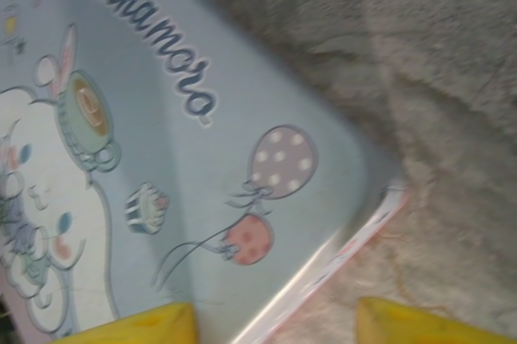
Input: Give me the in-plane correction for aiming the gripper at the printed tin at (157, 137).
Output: 3.3 cm left; 3.7 cm up
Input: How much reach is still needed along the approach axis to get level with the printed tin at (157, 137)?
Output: 3.1 cm
